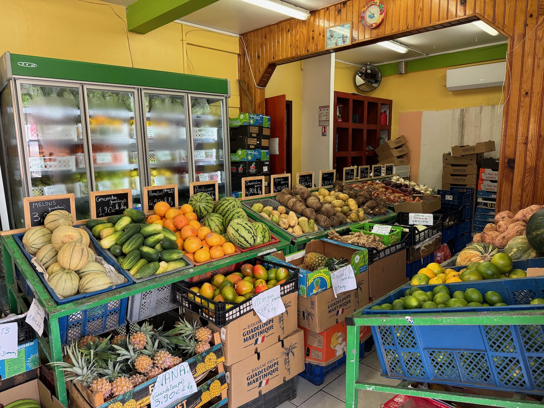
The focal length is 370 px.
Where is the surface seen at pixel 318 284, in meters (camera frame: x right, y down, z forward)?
(0.33, 0.56, 2.56)

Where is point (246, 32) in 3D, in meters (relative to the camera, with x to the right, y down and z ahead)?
(-0.43, -2.92, 6.22)

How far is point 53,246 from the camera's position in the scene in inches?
87.9

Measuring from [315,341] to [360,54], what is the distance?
687 cm

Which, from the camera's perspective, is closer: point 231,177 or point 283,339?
point 283,339

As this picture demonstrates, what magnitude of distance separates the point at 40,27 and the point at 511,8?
4.99 meters

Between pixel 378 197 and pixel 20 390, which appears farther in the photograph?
pixel 378 197

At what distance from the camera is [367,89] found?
8.98 meters

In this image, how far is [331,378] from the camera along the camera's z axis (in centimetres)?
283

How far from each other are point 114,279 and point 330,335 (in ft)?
5.02

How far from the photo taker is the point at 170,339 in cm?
218

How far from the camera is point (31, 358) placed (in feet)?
6.70

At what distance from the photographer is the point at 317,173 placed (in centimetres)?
724

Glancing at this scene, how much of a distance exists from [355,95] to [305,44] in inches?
121

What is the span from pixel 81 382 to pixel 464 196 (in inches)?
183

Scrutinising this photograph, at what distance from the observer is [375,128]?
8.79 metres

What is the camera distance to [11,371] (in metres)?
1.95

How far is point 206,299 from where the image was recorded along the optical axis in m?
2.13

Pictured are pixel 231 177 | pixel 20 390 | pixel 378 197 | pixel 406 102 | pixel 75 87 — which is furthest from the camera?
pixel 406 102

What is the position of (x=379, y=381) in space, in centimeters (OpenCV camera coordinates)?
(83, 137, 282)

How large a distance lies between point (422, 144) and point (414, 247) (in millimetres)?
5799

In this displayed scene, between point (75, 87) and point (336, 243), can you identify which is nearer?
point (336, 243)

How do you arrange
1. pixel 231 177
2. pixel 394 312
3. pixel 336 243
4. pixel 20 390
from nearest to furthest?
pixel 394 312
pixel 20 390
pixel 336 243
pixel 231 177
